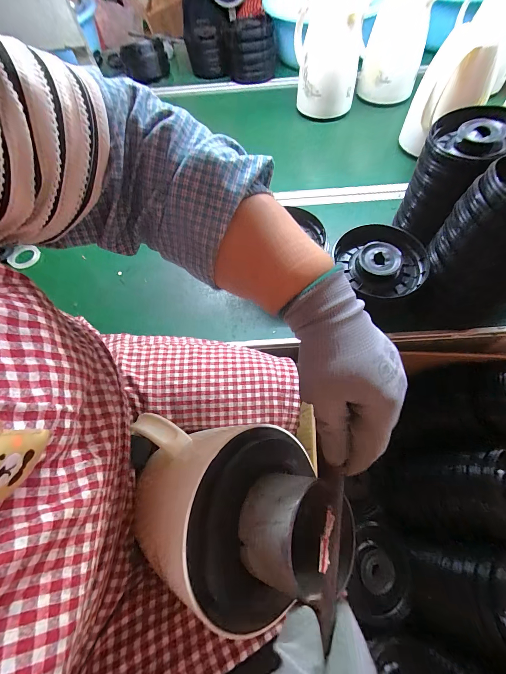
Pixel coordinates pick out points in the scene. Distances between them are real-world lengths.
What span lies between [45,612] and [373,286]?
45.6cm

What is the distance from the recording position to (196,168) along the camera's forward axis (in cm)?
20.0

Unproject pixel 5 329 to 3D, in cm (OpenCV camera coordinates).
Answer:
(-13.9, -0.5, 16.9)

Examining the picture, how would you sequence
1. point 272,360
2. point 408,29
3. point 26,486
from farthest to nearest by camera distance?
point 408,29
point 272,360
point 26,486

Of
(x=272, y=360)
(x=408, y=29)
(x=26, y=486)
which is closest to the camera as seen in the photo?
(x=26, y=486)

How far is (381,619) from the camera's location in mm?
483

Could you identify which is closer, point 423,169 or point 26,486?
point 26,486

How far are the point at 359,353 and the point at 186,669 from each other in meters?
0.29

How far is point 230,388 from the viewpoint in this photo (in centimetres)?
34.9

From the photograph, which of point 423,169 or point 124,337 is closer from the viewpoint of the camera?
point 124,337

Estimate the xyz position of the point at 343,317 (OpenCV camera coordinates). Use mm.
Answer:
(63, -14, 200)

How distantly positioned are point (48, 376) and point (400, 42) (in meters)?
1.04

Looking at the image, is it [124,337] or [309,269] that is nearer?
[309,269]

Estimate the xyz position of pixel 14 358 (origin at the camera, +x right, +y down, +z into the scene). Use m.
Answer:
(-0.132, 0.012, 0.166)

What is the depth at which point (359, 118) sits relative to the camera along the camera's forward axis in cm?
68.2

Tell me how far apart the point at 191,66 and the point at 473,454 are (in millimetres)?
1147

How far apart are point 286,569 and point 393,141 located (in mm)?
846

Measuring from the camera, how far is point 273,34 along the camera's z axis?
620 millimetres

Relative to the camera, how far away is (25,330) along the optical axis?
17.9 centimetres

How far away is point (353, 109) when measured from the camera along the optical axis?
69.9 centimetres

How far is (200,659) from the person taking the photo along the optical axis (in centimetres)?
24.3

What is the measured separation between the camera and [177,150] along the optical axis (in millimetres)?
202

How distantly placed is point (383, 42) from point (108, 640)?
115.8 cm
